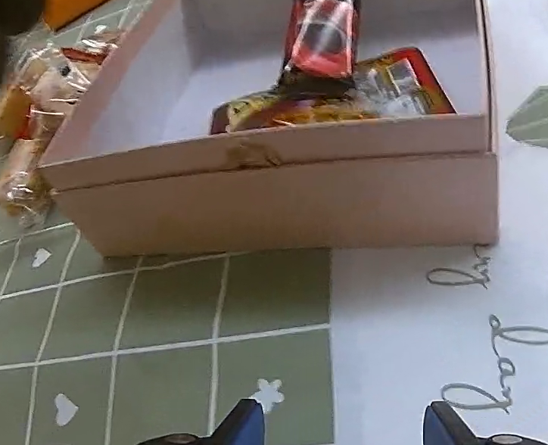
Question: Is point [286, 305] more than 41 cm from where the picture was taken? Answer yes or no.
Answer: no

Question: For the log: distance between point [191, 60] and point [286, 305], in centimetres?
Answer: 22.2

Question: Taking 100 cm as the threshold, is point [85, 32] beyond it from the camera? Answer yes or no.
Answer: no

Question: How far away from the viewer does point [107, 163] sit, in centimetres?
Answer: 23.7

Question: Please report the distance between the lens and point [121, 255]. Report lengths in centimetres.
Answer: 29.0

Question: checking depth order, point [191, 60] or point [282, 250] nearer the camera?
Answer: point [282, 250]

